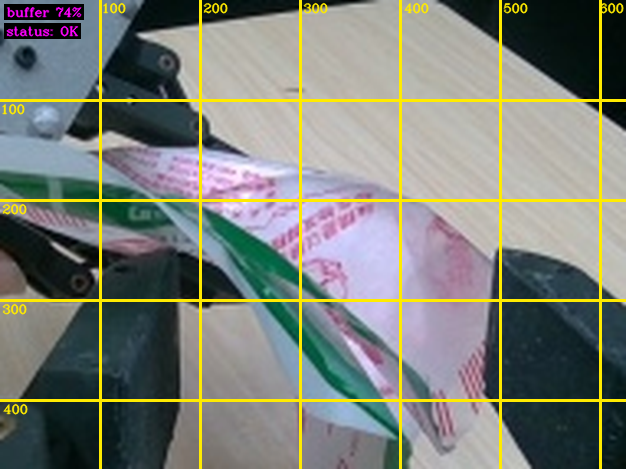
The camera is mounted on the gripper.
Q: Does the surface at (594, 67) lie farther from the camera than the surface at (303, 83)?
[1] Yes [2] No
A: [1]
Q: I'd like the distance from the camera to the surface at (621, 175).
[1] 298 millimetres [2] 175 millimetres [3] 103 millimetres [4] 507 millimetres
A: [4]
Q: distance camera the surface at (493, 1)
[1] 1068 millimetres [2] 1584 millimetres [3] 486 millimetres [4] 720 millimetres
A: [2]
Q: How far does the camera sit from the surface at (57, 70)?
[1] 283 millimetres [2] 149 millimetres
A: [2]
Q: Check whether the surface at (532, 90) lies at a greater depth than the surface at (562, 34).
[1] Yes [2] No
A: [2]
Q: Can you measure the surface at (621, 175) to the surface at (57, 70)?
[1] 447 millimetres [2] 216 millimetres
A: [1]
